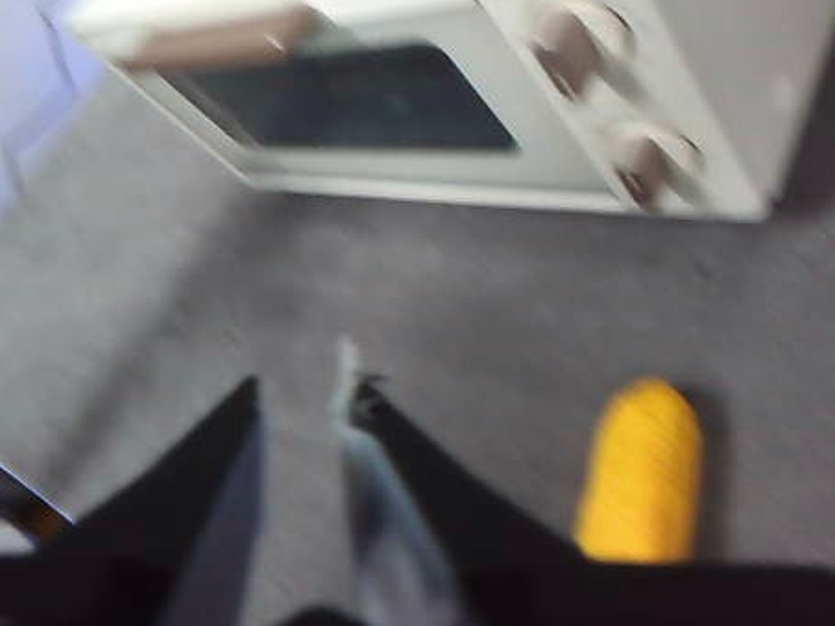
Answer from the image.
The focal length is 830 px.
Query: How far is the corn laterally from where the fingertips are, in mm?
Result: 130 millimeters right
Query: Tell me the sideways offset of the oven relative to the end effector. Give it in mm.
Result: 65 millimeters right
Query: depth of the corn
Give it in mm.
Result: 324 millimeters
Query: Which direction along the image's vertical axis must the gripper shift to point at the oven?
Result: up
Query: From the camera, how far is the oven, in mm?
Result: 314 millimeters
